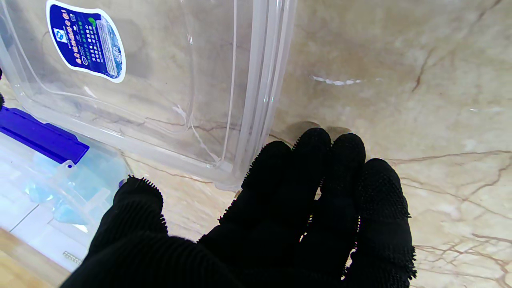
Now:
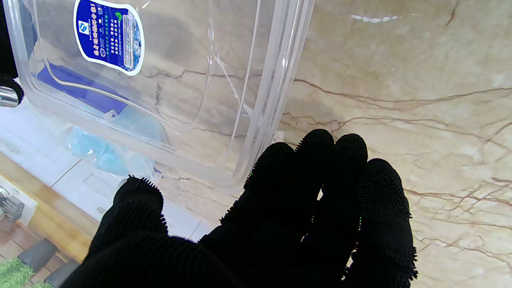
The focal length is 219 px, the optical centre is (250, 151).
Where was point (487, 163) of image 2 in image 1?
[466, 220]
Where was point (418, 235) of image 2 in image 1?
hidden
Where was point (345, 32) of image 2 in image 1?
[308, 92]
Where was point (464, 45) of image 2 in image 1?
[432, 110]
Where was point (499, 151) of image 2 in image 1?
[477, 210]
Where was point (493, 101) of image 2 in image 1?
[466, 164]
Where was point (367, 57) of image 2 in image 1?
[334, 116]
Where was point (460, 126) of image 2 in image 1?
[435, 185]
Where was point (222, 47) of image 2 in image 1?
[183, 99]
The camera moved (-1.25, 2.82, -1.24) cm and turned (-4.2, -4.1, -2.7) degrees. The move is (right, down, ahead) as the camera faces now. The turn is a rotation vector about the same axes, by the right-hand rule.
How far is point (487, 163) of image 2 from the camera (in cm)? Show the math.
Same point in image 1: (466, 220)
Lens distortion: too large to triangulate
Depth by eye ≈ 12.3 cm
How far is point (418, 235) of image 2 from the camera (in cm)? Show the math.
Same point in image 1: hidden, so can't triangulate
Depth by eye ≈ 19.0 cm
